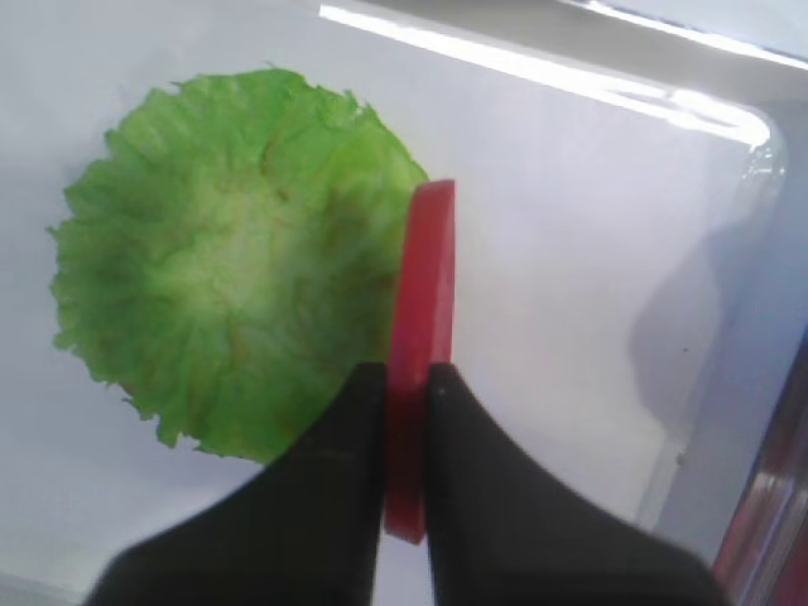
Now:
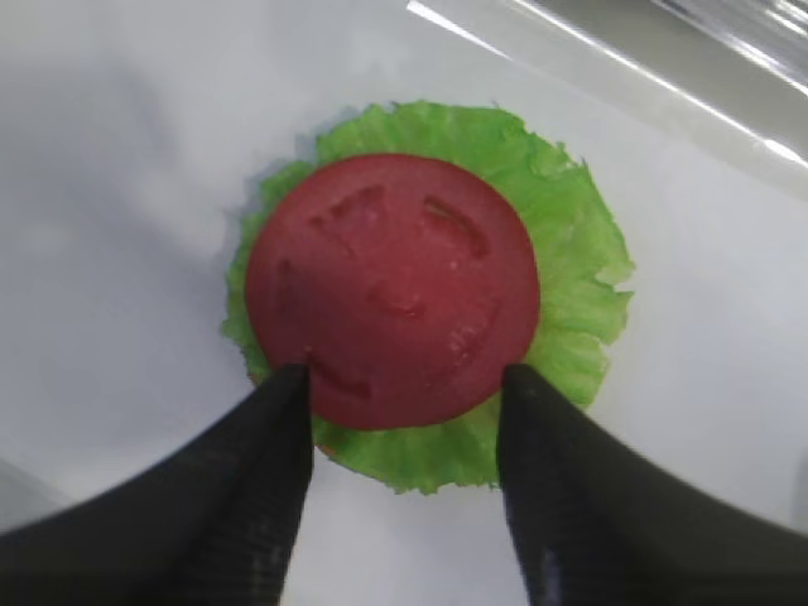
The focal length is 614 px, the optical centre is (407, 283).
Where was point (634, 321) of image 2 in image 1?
[480, 256]
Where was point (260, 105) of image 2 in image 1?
[46, 115]
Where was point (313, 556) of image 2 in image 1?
hidden
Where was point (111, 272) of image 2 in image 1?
out of view
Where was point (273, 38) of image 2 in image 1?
[41, 44]
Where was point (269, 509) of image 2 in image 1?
on the gripper
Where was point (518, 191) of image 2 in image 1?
[312, 147]
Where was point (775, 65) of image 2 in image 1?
out of view
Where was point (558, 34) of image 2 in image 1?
out of view
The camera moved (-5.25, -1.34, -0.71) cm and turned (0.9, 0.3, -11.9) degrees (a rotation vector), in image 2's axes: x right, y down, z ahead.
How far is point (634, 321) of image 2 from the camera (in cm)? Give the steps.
Same point in image 1: (480, 256)
Lens distortion: small
With the camera's turn undone = (480, 256) rotated by (-0.9, -0.3, 11.9) degrees = (480, 281)
Parallax in x = 480 - 634 = -154 px
Pixels from centre = 480 - 407 = 73 px
Depth = (focal length * move right - pixels from centre * move ahead) / parallax = (614 * (-5.25) - 73 * (-0.71)) / (-154) = (-3223.5 - (-51.83)) / (-154) = -3171.67 / (-154) = 20.6 cm
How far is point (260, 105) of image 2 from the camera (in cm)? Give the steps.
Same point in image 1: (46, 115)
Lens distortion: small
With the camera's turn undone = (46, 115) rotated by (-0.9, -0.3, 11.9) degrees = (85, 54)
Parallax in x = 85 - 260 = -175 px
Pixels from centre = 85 - 407 = -322 px
Depth = (focal length * move right - pixels from centre * move ahead) / parallax = (614 * (-5.25) - (-322) * (-0.71)) / (-175) = (-3223.5 - 228.62) / (-175) = -3452.12 / (-175) = 19.7 cm
